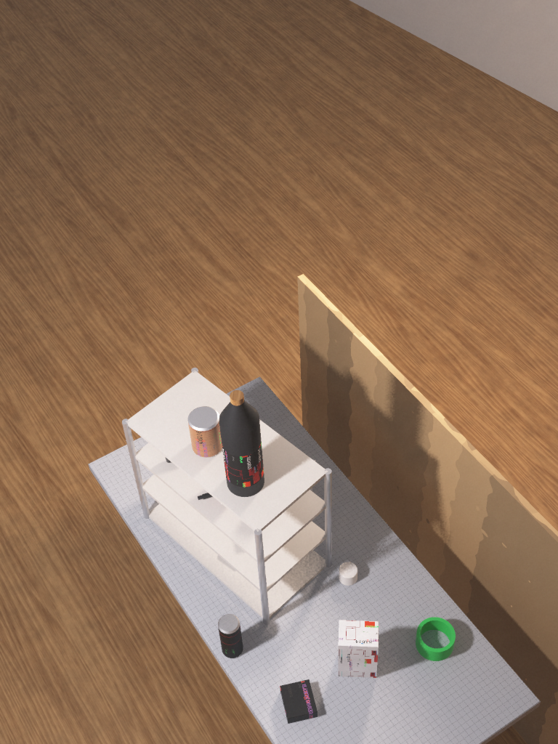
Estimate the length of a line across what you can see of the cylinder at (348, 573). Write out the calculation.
True size ≈ 5.9 cm
Edges: (348, 561), (348, 585)
Size in the image = 585 - 561 = 24 px
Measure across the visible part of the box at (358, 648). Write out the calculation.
True size ≈ 9.1 cm
Edges: (339, 648), (378, 649)
Size in the image = √((378 - 339)² + (649 - 648)²) = 39 px
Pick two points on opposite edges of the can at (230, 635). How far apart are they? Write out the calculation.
True size ≈ 5.1 cm
Edges: (220, 637), (241, 634)
Size in the image = √((241 - 220)² + (637 - 634)²) = 21 px
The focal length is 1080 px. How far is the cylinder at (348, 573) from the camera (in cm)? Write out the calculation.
Depth = focal length × true size / size in the image = 1080 × 5.9 / 24 = 265.5 cm
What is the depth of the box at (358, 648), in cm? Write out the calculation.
Depth = focal length × true size / size in the image = 1080 × 9.1 / 39 = 252.0 cm
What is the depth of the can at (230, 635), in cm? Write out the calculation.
Depth = focal length × true size / size in the image = 1080 × 5.1 / 21 = 262.3 cm
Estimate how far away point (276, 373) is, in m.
4.147
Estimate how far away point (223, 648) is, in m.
2.646
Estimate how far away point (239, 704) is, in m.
3.269
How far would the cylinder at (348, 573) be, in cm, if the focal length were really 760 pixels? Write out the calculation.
Depth = focal length × true size / size in the image = 760 × 5.9 / 24 = 186.8 cm
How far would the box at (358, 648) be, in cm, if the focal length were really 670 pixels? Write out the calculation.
Depth = focal length × true size / size in the image = 670 × 9.1 / 39 = 156.3 cm
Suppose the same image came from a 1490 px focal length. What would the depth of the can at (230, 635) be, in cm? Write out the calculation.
Depth = focal length × true size / size in the image = 1490 × 5.1 / 21 = 361.9 cm
